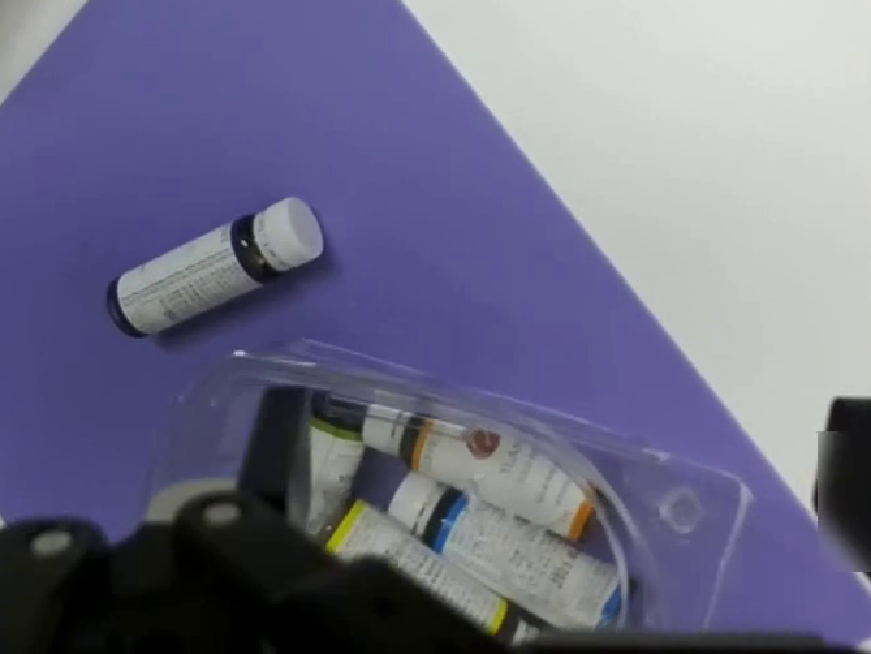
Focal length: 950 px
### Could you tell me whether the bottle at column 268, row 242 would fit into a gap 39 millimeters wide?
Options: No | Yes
Yes

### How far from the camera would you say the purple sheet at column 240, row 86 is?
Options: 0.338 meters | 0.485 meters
0.338 meters

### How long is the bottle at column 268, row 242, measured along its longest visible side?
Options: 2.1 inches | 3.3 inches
3.3 inches

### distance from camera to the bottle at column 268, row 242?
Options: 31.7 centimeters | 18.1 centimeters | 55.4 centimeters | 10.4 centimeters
31.7 centimeters

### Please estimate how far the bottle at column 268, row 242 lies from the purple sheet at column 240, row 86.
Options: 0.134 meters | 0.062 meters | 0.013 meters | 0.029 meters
0.062 meters

